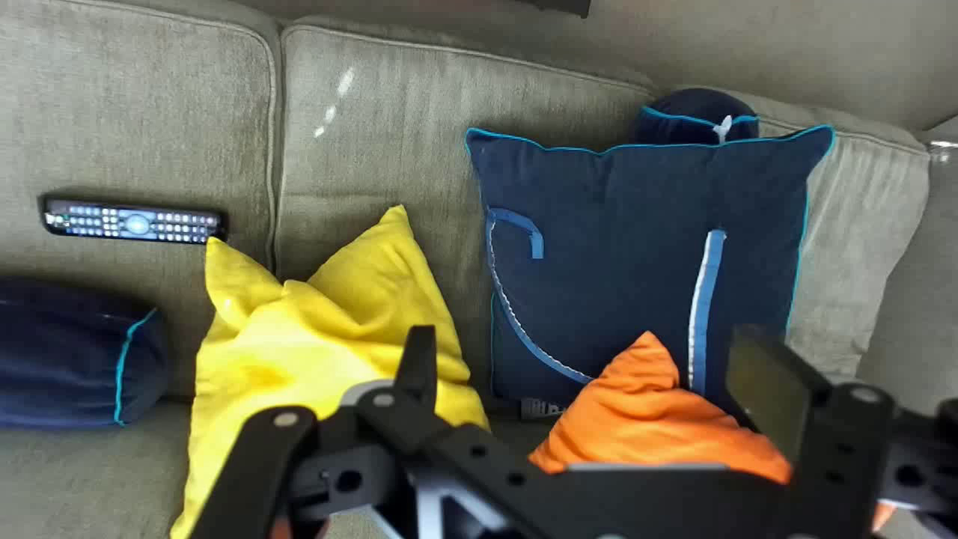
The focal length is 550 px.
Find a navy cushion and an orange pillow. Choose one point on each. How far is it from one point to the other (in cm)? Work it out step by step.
Navy cushion: pixel (610, 219), depth ≈ 64.5 cm
Orange pillow: pixel (637, 421), depth ≈ 63.6 cm
Gap across the image ≈ 23.7 cm
Depth gap = 64.5 - 63.6 = 0.9 cm
Straight-line distance = √(gap across the image² + depth gap²) = √(23.7² + 0.9²) = 23.7 cm
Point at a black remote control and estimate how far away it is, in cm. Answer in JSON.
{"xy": [75, 218], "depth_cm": 70.4}
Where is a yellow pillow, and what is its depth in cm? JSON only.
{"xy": [304, 339], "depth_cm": 60.9}
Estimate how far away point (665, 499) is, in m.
0.089
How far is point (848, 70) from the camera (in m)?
1.177
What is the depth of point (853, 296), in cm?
102.4
